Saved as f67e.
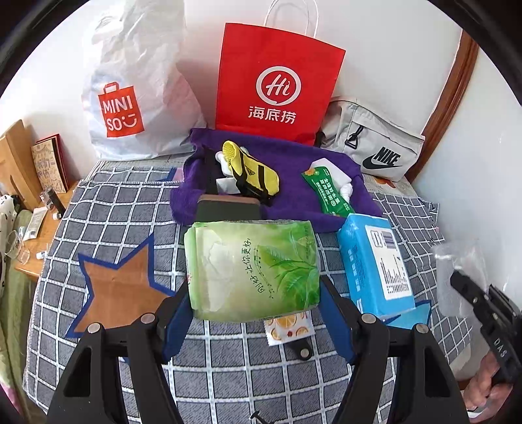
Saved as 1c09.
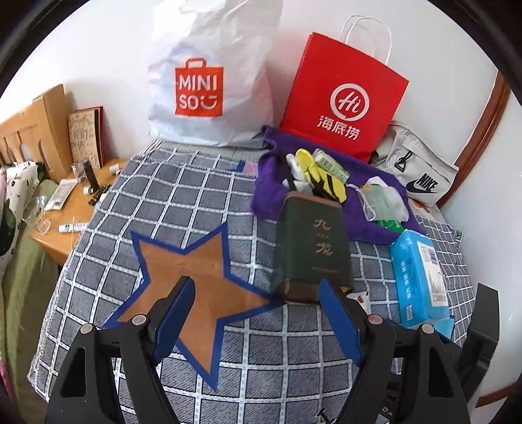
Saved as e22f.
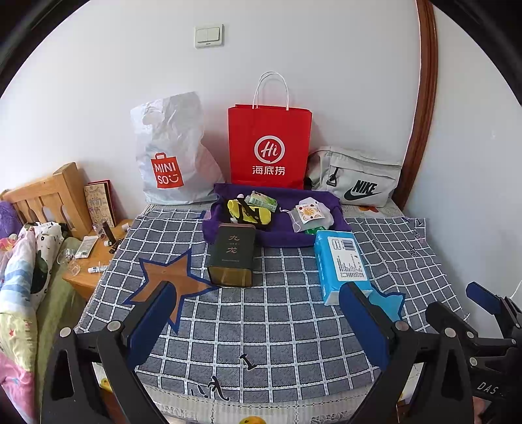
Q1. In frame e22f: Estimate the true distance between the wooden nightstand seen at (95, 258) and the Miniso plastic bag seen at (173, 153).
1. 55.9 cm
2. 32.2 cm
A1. 1

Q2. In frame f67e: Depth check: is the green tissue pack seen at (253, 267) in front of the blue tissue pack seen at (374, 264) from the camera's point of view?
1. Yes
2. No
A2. 1

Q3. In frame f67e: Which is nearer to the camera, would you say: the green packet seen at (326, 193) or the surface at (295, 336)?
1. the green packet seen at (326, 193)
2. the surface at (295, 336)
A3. 2

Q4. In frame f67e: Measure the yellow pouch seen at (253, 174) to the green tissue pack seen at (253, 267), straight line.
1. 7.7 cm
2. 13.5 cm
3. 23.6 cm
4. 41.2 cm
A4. 3

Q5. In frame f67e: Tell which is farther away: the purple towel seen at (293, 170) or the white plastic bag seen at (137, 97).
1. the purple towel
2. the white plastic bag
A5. 1

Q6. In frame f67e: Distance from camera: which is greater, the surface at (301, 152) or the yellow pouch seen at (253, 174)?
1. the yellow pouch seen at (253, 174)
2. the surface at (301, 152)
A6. 2

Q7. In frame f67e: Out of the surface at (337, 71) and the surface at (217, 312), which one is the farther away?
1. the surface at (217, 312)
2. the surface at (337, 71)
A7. 2

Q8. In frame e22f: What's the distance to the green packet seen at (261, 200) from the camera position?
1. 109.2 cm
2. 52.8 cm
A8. 2

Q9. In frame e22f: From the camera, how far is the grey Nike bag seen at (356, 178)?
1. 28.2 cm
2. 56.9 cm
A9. 2

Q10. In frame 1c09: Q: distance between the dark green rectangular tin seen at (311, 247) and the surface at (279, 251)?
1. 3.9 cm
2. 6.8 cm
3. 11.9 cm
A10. 1

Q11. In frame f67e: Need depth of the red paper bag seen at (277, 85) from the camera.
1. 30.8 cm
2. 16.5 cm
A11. 1

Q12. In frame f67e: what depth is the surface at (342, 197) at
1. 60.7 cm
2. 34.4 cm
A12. 2

